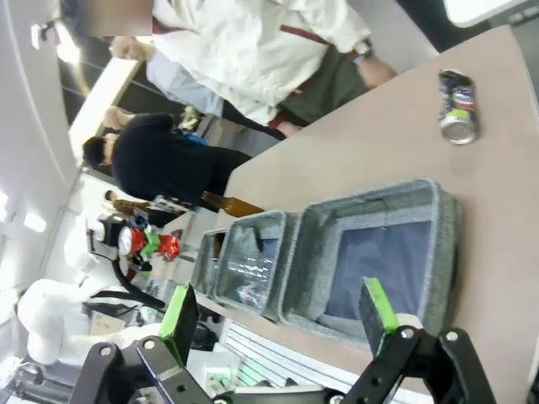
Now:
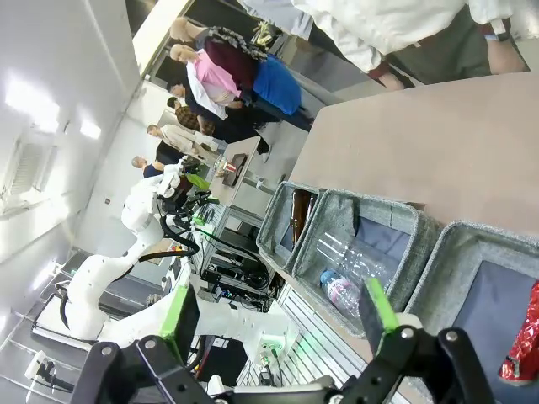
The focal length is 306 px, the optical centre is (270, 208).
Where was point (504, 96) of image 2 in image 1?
[350, 117]
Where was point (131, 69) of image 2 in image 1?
[69, 160]
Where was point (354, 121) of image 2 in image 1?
[254, 173]
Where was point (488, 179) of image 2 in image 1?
[341, 178]
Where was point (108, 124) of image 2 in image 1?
[51, 217]
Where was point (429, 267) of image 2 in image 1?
[295, 242]
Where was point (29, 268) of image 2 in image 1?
out of view
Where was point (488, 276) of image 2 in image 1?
[348, 240]
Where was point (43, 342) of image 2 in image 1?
out of view
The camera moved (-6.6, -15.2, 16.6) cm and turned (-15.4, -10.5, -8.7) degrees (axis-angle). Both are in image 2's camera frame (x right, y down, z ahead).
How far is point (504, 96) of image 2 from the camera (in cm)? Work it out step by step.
In image 1: (350, 117)
Lens distortion: too large to triangulate
Depth by eye ≈ 41.2 cm
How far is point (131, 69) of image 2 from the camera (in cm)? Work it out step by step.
In image 1: (69, 160)
Lens distortion: too large to triangulate
Depth by eye ≈ 460.4 cm
